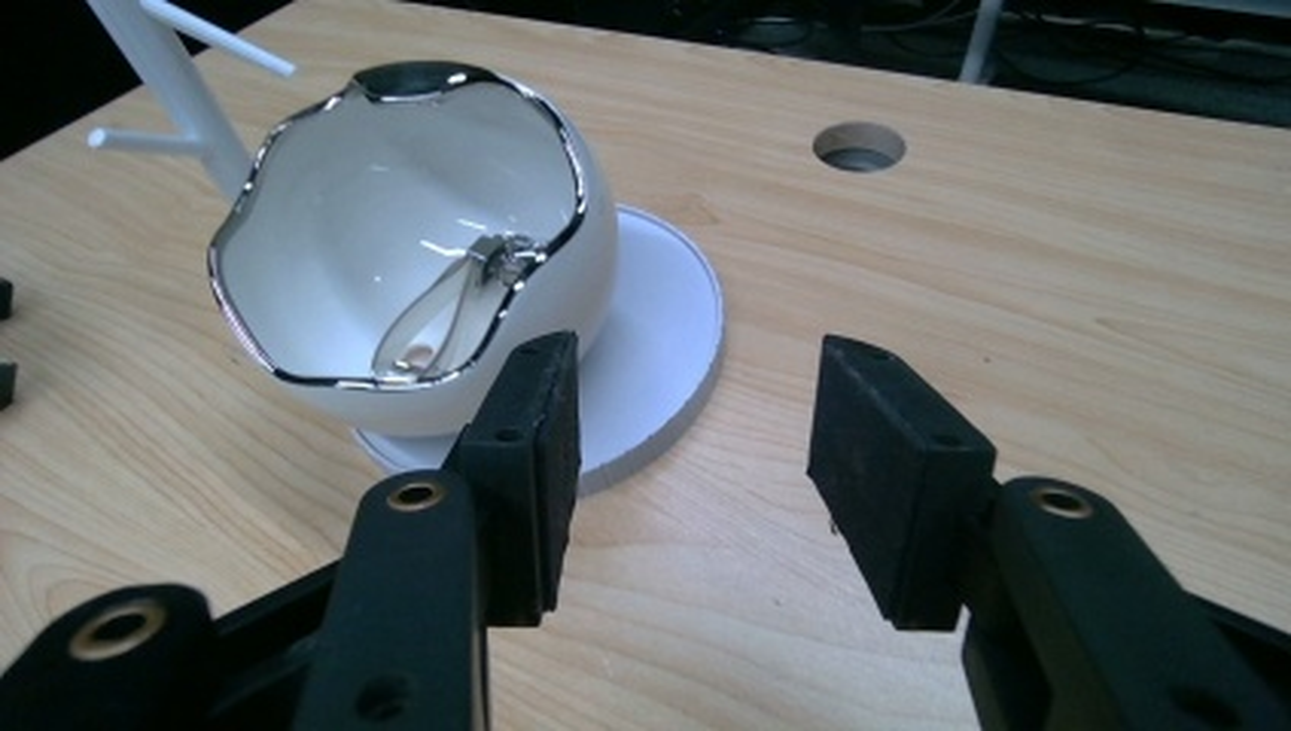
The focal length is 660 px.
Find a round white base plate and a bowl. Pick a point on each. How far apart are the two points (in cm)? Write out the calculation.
Round white base plate: at (653, 360), depth ≈ 26.5 cm
Bowl: at (415, 245), depth ≈ 27.7 cm
Difference in the image plane ≈ 11.1 cm
Depth difference = 27.7 - 26.5 = 1.2 cm
Straight-line distance = sqrt(difference in the image plane^2 + depth difference^2) = sqrt(11.1^2 + 1.2^2) = 11.2 cm
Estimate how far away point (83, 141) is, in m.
0.472
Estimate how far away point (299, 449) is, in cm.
27.4
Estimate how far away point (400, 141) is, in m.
0.259
